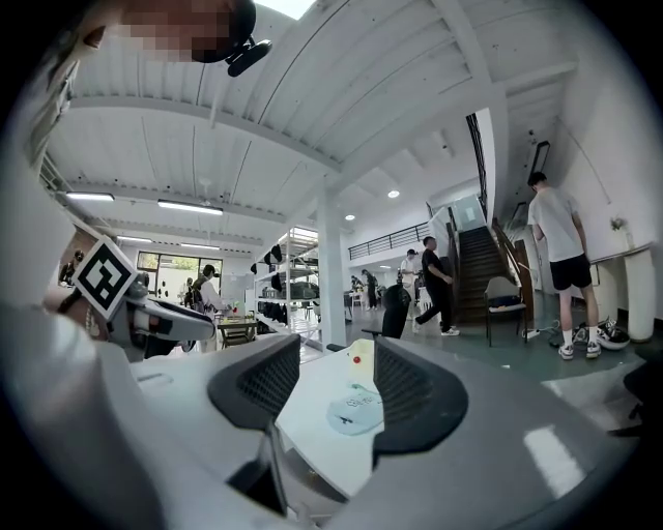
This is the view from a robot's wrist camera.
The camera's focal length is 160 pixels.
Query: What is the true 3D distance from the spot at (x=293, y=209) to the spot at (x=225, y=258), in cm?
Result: About 336 centimetres
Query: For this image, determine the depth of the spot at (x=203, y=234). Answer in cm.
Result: About 373 centimetres
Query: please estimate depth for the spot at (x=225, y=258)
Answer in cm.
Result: About 462 centimetres
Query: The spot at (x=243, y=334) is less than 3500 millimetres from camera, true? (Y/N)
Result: Y
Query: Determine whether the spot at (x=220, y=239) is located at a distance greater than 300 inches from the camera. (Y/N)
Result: N
